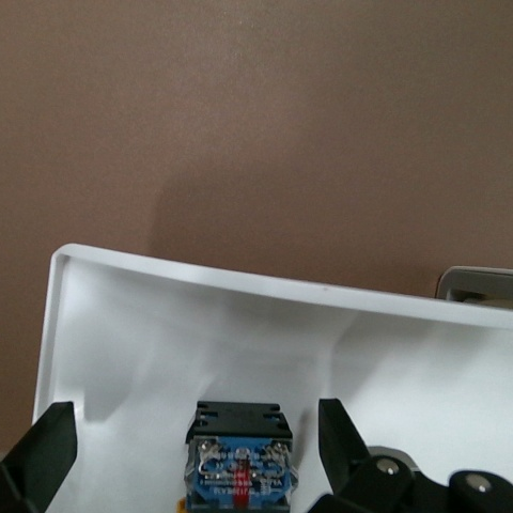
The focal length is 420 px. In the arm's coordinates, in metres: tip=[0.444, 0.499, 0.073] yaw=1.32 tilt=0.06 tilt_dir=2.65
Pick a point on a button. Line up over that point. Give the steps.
Button: pixel (241, 454)
Spot straight below the gripper: (197, 408)
Gap right in the picture: about 0.015 m
Gap up in the picture: about -0.003 m
Picture right, in the arm's axes = (cos(yaw), sin(yaw)) = (cos(1.32), sin(1.32)) = (0.248, 0.969)
Picture up, in the arm's axes = (-sin(yaw), cos(yaw)) = (-0.969, 0.248)
Move = gap right * picture right + gap up * picture up = 0.015 * (0.248, 0.969) + (-0.003) * (-0.969, 0.248) = (0.007, 0.014) m
Target = tip + move = (0.444, 0.499) + (0.007, 0.014) = (0.451, 0.513) m
Length of the move = sqrt(0.007^2 + 0.014^2) = 0.016 m
Lined up already (within 0.02 m)? 0.016 < 0.02, so yes
